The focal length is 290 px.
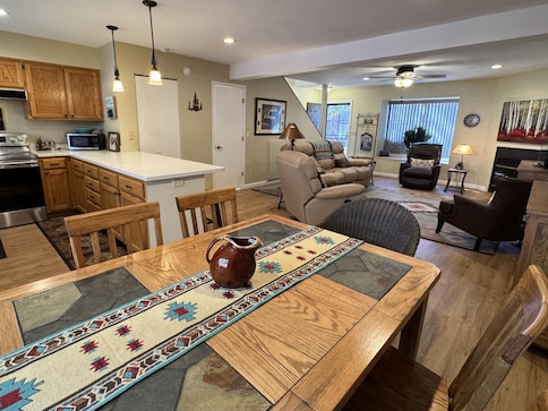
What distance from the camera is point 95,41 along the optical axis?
3726 millimetres

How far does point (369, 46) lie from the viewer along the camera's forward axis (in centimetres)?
363

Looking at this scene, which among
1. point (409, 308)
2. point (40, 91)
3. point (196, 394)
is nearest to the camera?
point (196, 394)

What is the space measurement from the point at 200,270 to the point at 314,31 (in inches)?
126

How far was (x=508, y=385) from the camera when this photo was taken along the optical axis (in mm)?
1793

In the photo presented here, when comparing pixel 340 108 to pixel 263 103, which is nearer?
pixel 263 103

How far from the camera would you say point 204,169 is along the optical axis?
2.77 m

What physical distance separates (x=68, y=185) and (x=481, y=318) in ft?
15.8

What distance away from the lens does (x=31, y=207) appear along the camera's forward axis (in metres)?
3.56

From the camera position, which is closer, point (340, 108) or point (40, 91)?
point (40, 91)

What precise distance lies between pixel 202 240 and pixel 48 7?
3013 mm

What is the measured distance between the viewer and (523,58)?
15.1ft

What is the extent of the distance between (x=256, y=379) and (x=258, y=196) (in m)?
4.83

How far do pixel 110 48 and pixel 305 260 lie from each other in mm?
4208

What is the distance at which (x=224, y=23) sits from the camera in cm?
304

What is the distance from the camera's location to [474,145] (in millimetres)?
6735

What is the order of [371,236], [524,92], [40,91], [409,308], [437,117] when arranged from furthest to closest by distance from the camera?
[437,117]
[524,92]
[40,91]
[371,236]
[409,308]

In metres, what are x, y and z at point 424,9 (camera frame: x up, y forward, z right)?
(1.81, 2.73, 1.37)

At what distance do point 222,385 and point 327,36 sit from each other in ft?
12.6

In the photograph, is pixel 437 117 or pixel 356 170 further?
pixel 437 117

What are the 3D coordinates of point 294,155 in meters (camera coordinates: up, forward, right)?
(0.65, 3.77, 0.25)

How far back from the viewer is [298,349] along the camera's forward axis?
2.76 ft

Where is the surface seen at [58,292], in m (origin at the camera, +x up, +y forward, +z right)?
(-0.31, 0.99, -0.77)
